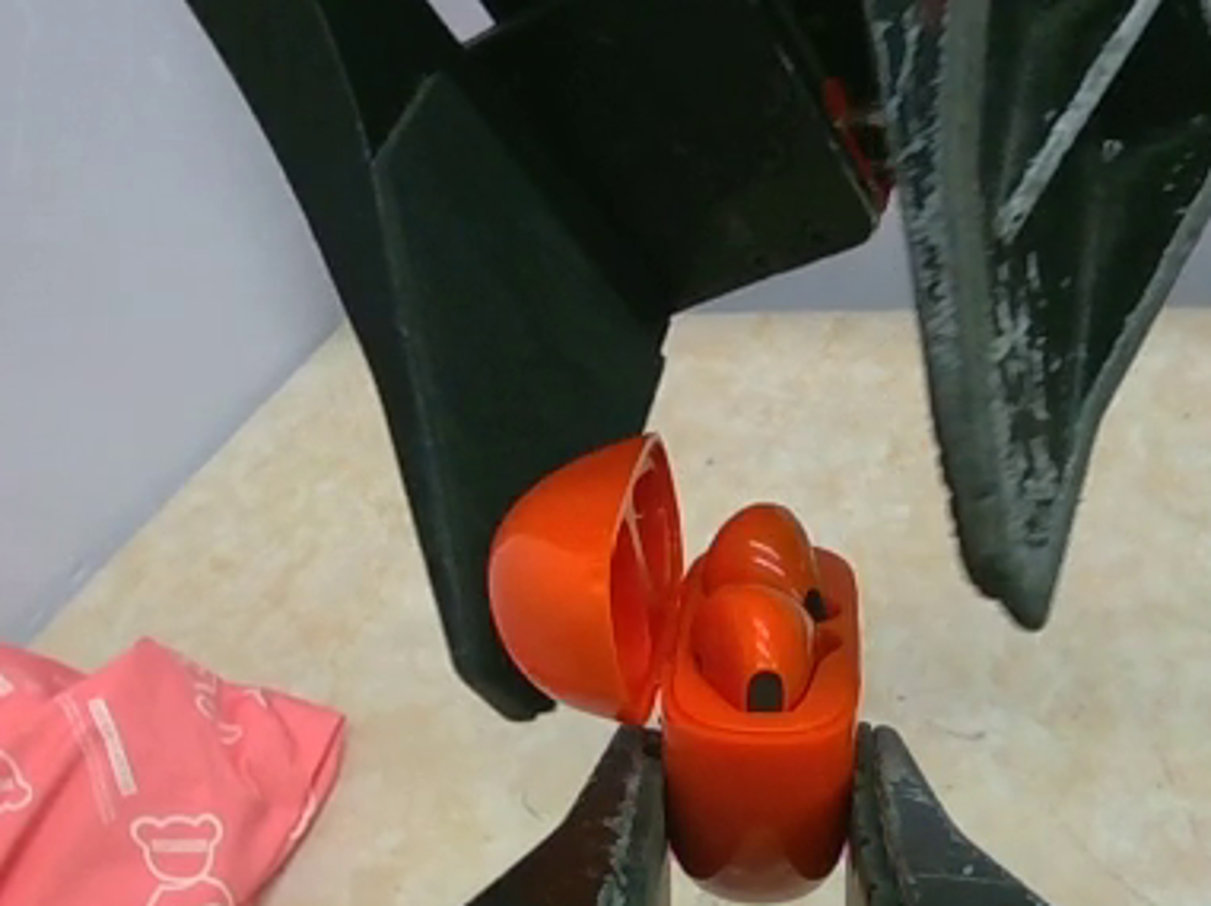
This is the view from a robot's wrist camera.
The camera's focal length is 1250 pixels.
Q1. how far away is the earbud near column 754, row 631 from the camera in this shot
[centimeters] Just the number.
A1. 12.4

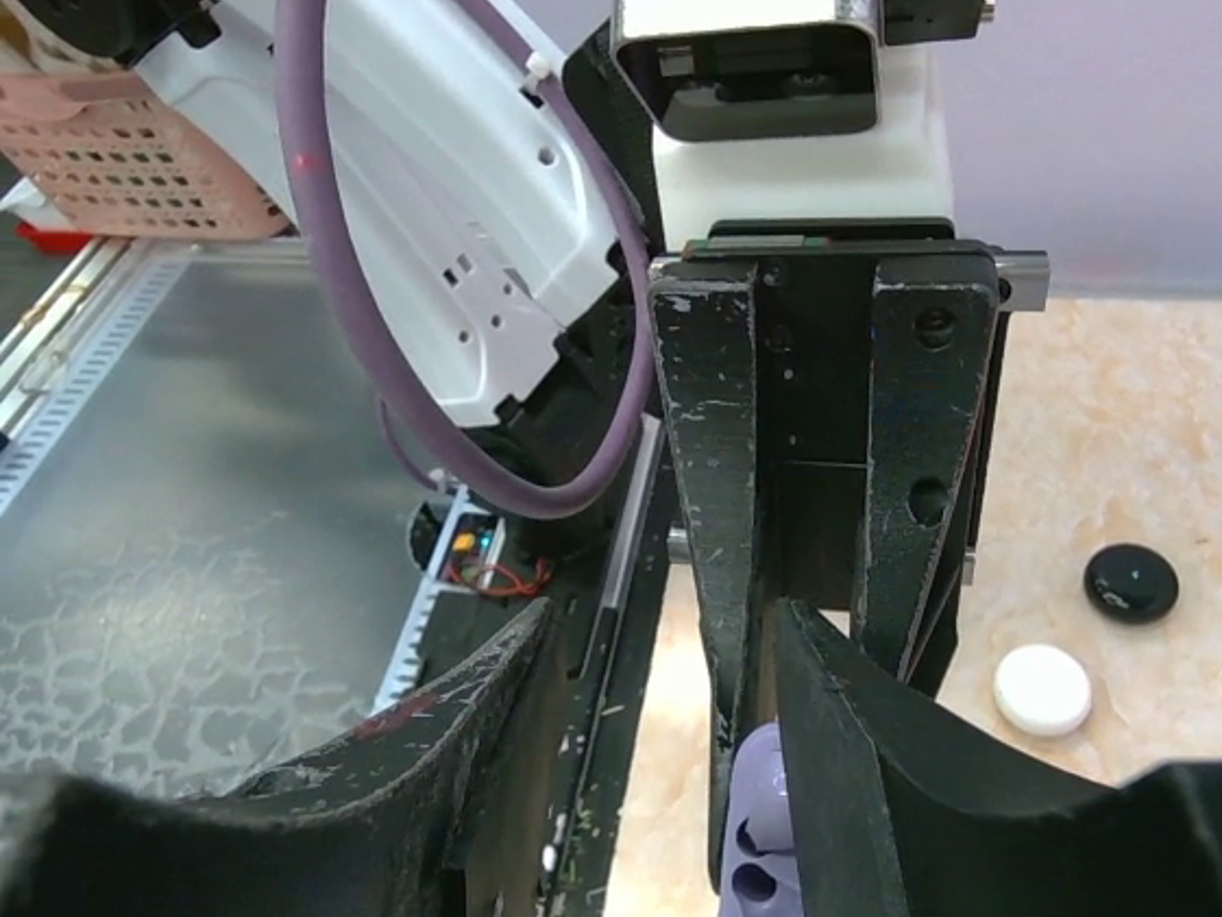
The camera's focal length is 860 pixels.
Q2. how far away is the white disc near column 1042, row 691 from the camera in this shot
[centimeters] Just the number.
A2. 44.2

